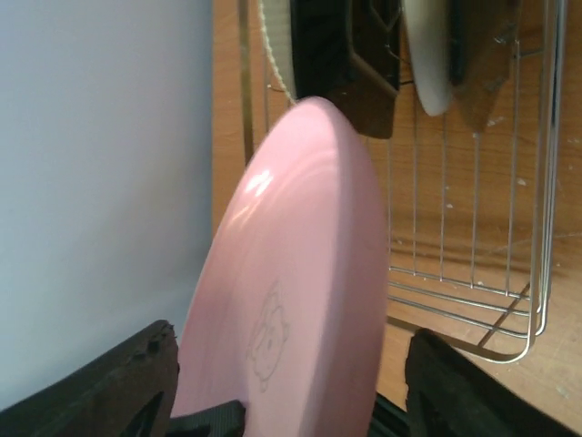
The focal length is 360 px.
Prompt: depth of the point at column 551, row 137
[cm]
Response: 28.4

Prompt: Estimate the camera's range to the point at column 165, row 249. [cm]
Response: 79.5

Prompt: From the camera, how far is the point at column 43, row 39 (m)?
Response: 0.587

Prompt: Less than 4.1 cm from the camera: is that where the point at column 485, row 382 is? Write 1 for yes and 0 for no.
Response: 0

